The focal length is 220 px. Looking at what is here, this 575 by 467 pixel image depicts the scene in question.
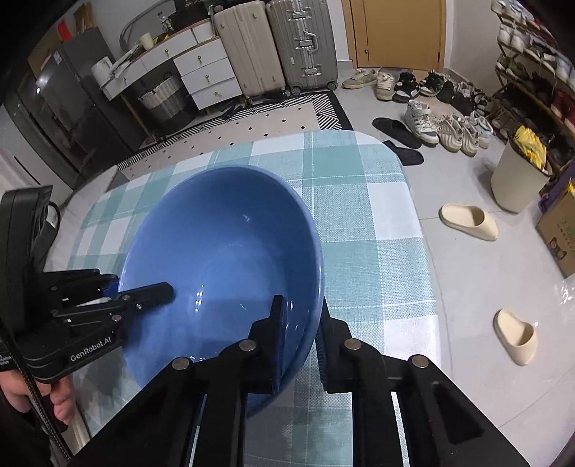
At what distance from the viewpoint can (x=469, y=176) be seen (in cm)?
71.9

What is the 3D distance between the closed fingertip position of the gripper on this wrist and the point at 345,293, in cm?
7.3

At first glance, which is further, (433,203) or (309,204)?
(433,203)

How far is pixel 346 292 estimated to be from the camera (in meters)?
0.189

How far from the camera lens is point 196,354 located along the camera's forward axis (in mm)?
158

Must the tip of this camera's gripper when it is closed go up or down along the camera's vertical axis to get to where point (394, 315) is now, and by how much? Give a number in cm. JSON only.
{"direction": "down", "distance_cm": 2.0}

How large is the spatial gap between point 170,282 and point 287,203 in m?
0.129

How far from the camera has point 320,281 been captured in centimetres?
10.3

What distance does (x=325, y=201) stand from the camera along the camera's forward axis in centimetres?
23.7

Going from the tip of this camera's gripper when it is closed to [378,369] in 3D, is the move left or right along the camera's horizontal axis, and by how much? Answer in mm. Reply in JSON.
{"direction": "right", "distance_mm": 26}

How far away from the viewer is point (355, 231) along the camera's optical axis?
0.701 ft

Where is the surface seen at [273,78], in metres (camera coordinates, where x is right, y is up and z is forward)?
(-0.156, 1.107, 1.112)

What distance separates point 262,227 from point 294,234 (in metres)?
0.041

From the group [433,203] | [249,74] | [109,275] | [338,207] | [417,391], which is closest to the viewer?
[417,391]

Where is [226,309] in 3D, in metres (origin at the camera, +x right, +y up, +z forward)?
(-0.060, -0.050, 0.176)

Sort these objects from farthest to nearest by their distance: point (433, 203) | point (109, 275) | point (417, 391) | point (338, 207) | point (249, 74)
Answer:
point (249, 74), point (433, 203), point (338, 207), point (109, 275), point (417, 391)

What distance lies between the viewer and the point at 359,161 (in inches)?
10.03

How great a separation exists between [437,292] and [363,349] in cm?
65.3

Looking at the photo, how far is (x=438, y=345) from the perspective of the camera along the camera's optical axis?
15.1 cm

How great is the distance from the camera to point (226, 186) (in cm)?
16.0

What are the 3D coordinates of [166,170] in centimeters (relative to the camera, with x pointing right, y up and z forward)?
(-24.2, 14.7, 33.8)

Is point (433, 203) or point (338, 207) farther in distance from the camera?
point (433, 203)

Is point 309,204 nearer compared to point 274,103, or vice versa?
point 309,204

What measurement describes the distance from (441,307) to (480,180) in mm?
637

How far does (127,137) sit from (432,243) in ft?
7.267

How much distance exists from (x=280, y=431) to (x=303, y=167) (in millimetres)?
289

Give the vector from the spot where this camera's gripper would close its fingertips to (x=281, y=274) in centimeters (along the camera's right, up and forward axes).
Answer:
(-1.3, 1.8, 3.5)
